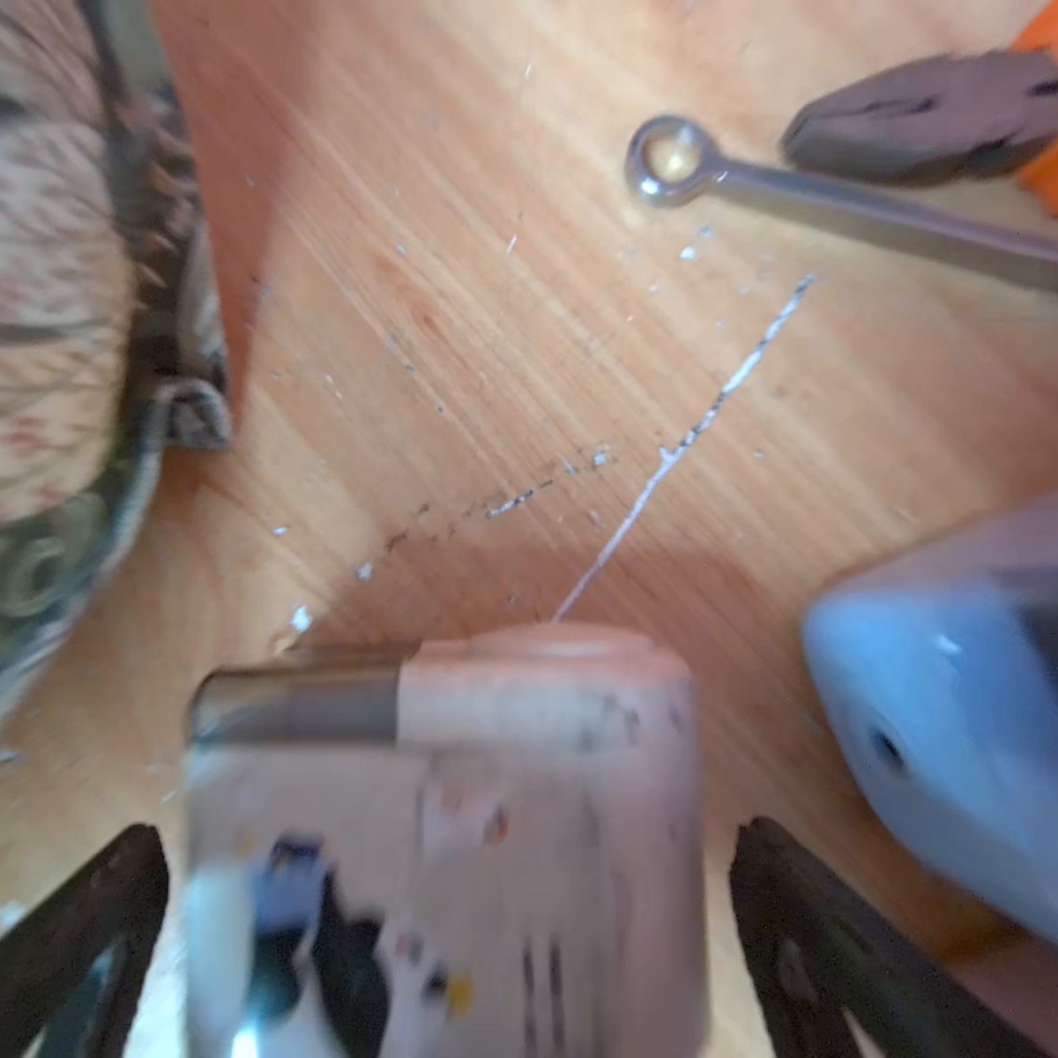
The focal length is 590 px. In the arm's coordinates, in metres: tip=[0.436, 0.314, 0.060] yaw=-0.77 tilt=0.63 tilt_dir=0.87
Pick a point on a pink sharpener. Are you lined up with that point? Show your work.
Pink sharpener: at (540, 733)
Where the gripper would land if lowered vertically: (456, 855)
Gap right in the image ~ 0.012 m
Gap up in the image ~ 0.019 m
Image right, in the arm's axes = (cos(yaw), sin(yaw)) = (cos(-0.77), sin(-0.77)) = (0.718, -0.696)
Image up, in the arm's axes = (-sin(yaw), cos(yaw)) = (0.696, 0.718)
Move = gap right * image right + gap up * image up = 0.012 * (0.718, -0.696) + 0.019 * (0.696, 0.718) = (0.022, 0.005) m
Target = tip + move = (0.436, 0.314) + (0.022, 0.005) = (0.458, 0.319) m
Length of the move = sqrt(0.022**2 + 0.005**2) = 0.023 m
Lined up (within 0.02 m)? 0.023 >= 0.02, so no
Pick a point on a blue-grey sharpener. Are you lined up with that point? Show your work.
Blue-grey sharpener: at (1045, 778)
Where the gripper would land if lowered vertically: (456, 855)
Gap right in the image ~ 0.085 m
Gap up in the image ~ 0.014 m
Image right, in the arm's axes = (cos(yaw), sin(yaw)) = (cos(-0.77), sin(-0.77)) = (0.718, -0.696)
Image up, in the arm's axes = (-sin(yaw), cos(yaw)) = (0.696, 0.718)
Move = gap right * image right + gap up * image up = 0.085 * (0.718, -0.696) + 0.014 * (0.696, 0.718) = (0.071, -0.049) m
Target = tip + move = (0.436, 0.314) + (0.071, -0.049) = (0.507, 0.265) m
Length of the move = sqrt(0.071**2 + (-0.049)**2) = 0.086 m
Lined up (within 0.02 m)? 0.086 >= 0.02, so no
